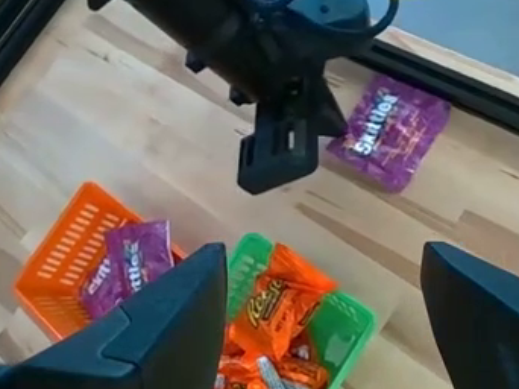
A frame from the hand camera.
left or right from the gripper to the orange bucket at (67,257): left
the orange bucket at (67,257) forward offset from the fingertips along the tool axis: 11.3 inches
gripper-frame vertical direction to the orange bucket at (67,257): down
